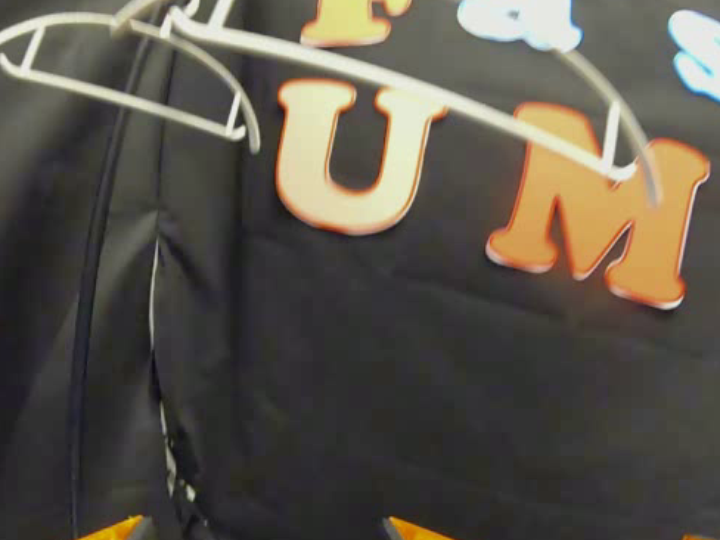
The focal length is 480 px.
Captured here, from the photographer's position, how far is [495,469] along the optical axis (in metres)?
0.745

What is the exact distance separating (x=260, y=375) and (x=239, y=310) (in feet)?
0.487

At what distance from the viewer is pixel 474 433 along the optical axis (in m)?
0.757

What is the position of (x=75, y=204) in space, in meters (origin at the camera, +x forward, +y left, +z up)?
(0.710, 0.487, 0.142)

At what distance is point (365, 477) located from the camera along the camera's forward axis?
800 mm

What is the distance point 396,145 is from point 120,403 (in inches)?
29.91

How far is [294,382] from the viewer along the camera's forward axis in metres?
0.845

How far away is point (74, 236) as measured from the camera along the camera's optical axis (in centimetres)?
71.3

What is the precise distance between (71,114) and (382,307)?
2.220ft

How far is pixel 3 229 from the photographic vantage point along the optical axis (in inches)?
23.04

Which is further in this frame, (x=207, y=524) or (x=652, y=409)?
(x=207, y=524)

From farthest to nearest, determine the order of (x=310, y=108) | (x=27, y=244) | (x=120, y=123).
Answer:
(x=310, y=108) > (x=27, y=244) > (x=120, y=123)

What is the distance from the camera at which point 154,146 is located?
875 millimetres

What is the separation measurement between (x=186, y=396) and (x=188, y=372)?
60 mm

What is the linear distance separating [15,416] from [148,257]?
0.440 m

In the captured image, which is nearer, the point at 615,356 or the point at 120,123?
the point at 120,123

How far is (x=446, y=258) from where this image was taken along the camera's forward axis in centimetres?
77.4

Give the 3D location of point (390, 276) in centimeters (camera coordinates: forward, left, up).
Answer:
(80.0, -5.2, -1.2)

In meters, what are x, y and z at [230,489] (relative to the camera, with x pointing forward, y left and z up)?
(0.873, 0.260, -0.528)

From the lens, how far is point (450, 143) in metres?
0.768

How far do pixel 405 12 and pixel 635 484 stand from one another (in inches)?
42.22

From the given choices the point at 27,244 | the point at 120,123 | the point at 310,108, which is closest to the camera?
the point at 120,123
